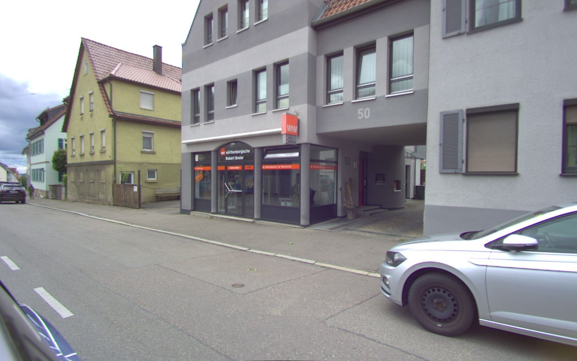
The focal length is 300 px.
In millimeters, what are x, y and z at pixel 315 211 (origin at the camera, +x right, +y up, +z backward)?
(1089, -1108, -10525)

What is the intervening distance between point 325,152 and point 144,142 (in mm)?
14800

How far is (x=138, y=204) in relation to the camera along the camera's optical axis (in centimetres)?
1752

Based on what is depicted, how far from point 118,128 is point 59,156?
14556mm

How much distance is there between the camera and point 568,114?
5780 millimetres

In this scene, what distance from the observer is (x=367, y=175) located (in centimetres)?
1383

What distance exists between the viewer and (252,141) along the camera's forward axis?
37.3 feet

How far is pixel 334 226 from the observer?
10.2m

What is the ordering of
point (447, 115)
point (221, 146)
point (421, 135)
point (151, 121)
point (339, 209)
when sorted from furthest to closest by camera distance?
point (151, 121)
point (221, 146)
point (339, 209)
point (421, 135)
point (447, 115)

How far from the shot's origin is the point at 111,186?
19.8 m

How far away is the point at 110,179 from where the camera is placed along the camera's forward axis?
19.9 meters

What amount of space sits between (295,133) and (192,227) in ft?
16.4

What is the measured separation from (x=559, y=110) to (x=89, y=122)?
26.4m

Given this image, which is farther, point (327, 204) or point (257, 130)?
point (327, 204)

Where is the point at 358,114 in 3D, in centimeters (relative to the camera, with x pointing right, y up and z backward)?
(229, 196, -924)

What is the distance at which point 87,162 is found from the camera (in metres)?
22.9

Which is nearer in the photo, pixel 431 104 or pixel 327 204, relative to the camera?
pixel 431 104

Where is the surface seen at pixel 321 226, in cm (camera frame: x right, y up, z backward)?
(127, -155, -1024)

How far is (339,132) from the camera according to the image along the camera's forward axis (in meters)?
9.89

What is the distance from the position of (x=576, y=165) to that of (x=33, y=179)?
157 ft

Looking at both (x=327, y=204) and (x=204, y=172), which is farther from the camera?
(x=204, y=172)

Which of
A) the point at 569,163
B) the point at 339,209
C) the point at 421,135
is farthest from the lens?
the point at 339,209

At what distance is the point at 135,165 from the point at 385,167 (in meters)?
16.7
